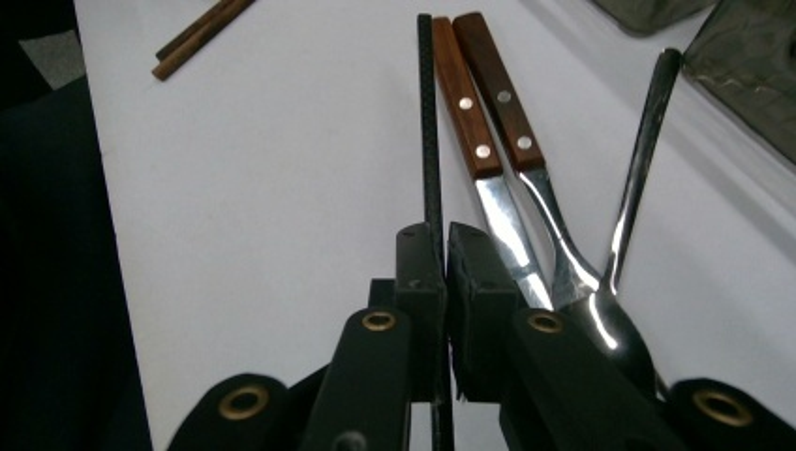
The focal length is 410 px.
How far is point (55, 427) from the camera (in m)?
0.21
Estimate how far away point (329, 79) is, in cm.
21.1
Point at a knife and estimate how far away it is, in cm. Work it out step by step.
Position in the image: (479, 151)
Endpoints: (470, 172), (498, 162)
Span in the image = sqrt((498 - 470)^2 + (172 - 162)^2) = 30 px
Physical span ≈ 1.2 cm
Depth = focal length * physical span / span in the image = 410 * 1.2 / 30 = 16.4 cm
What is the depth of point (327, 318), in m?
0.15
